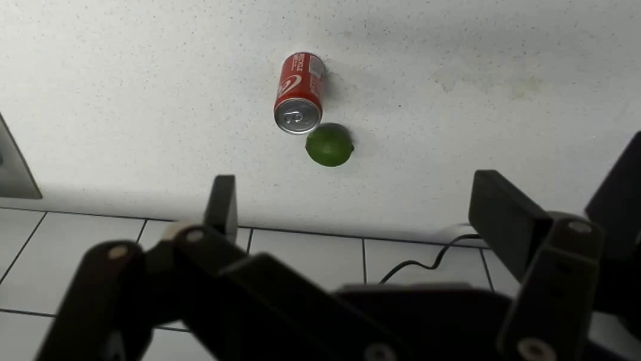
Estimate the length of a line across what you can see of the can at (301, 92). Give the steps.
True size ~ 4.9 cm
Edges: (278, 91), (320, 94)
Size in the image = sqrt((320 - 278)**2 + (94 - 91)**2) = 42 px
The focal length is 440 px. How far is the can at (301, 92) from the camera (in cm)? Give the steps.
Depth = focal length * true size / size in the image = 440 * 4.9 / 42 = 51.3 cm
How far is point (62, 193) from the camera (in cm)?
82.1
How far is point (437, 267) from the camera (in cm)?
74.1
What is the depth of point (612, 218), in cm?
61.5
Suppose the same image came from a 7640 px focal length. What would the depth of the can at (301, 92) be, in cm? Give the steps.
Depth = focal length * true size / size in the image = 7640 * 4.9 / 42 = 891.3 cm
